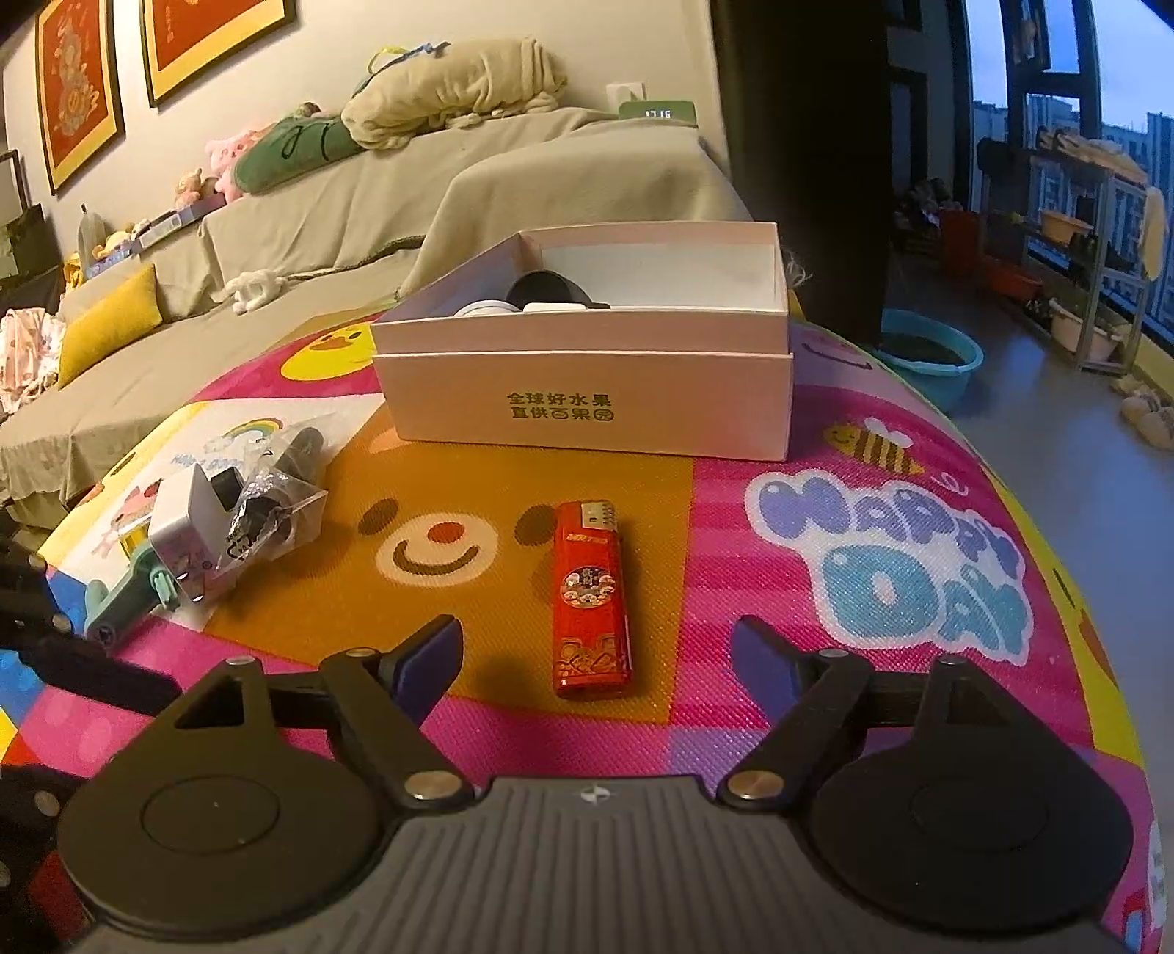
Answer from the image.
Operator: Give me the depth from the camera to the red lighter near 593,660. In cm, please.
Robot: Its depth is about 15.3 centimetres.
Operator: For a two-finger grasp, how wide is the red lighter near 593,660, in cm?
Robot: It's about 2.2 centimetres across.
